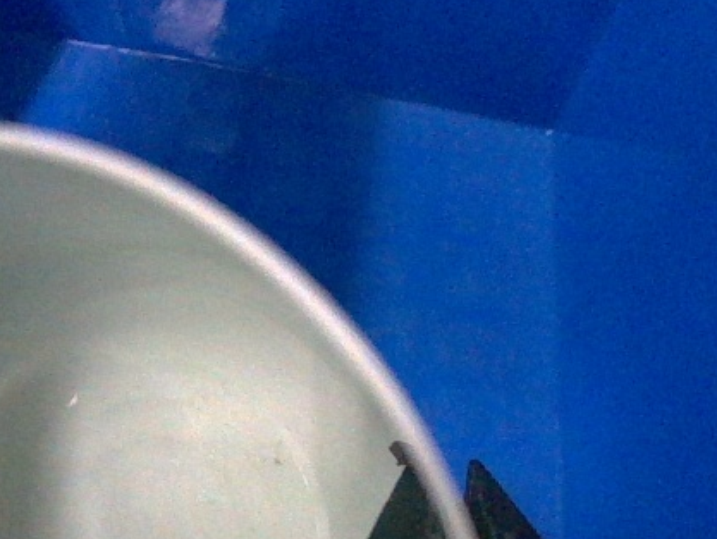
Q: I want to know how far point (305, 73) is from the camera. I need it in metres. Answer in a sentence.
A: Along the camera's viewing axis, point (305, 73) is 0.374 metres out.
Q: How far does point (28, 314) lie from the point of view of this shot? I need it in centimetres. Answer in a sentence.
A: Point (28, 314) sits 11.7 centimetres from the camera.
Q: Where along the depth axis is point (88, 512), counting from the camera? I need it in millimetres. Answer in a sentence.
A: The z-distance from the camera to point (88, 512) is 114 millimetres.
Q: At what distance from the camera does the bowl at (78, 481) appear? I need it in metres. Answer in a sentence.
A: From the lens, the bowl at (78, 481) is about 0.116 metres away.
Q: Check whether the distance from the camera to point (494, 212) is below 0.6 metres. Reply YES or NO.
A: YES
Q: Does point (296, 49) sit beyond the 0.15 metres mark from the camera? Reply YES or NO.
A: YES
